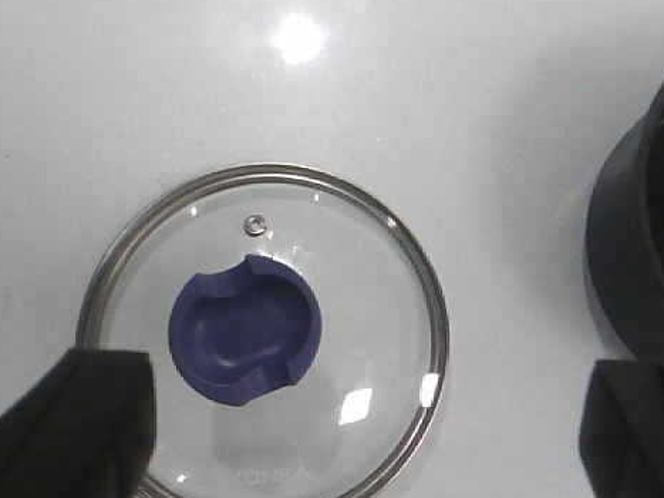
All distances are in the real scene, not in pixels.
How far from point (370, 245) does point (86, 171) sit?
0.15m

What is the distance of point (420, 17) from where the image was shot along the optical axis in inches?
14.44

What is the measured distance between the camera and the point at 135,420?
10.1 centimetres

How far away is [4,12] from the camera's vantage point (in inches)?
14.79

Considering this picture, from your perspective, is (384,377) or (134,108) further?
(134,108)

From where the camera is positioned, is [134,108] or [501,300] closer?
[501,300]

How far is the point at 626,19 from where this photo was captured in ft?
1.18

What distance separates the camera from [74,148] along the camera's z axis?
359 millimetres

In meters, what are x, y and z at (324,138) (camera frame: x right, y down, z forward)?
(-0.004, -0.056, 0.356)

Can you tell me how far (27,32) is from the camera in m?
0.37

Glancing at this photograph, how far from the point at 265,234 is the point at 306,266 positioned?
26 mm

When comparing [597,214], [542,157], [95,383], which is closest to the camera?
[95,383]

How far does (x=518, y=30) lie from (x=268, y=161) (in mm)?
147

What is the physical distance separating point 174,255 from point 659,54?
26.6 centimetres

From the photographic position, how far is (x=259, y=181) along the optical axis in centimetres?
35.1

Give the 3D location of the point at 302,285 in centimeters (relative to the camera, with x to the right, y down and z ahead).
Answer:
(-1.2, 1.5, 28.5)

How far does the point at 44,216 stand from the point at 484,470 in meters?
0.24

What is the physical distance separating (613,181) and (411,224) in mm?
95

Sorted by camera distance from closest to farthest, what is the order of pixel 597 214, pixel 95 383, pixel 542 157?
1. pixel 95 383
2. pixel 597 214
3. pixel 542 157

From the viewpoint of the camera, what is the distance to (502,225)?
1.122 feet

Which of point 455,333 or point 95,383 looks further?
point 455,333

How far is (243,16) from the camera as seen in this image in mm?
371

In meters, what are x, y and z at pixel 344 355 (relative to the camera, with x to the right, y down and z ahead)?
(0.006, 0.050, 0.333)
